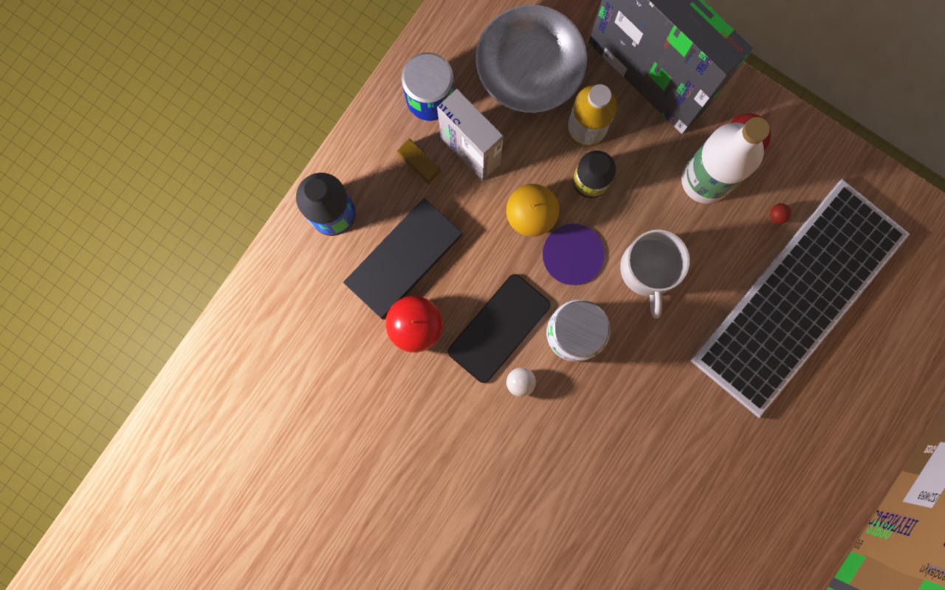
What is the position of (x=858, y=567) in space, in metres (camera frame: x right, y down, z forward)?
(0.543, 0.383, 1.550)

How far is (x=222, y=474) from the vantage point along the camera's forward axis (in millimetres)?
1624

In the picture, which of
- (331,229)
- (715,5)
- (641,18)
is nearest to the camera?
(641,18)

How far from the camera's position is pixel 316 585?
160.8 centimetres

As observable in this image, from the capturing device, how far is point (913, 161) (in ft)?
7.551

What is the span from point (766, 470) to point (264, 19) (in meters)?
1.406

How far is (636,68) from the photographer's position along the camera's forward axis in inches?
63.40

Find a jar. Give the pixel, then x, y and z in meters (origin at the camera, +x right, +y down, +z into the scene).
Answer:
(578, 330), at (0.149, 0.050, 1.550)

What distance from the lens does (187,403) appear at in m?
1.635

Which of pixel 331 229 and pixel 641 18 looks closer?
pixel 641 18

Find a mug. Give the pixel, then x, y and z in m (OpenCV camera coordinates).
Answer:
[655, 265], at (0.274, -0.044, 1.651)

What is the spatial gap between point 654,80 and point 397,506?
72.4 centimetres

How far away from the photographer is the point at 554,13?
5.424 feet

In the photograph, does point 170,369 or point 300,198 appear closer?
point 300,198

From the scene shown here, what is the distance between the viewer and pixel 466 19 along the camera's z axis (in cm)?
169.4

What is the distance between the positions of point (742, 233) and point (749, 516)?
1.379 ft

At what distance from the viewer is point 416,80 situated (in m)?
1.571

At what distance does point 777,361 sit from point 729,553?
0.949 ft

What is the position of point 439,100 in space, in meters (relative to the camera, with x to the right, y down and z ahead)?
(-0.047, -0.278, 1.578)
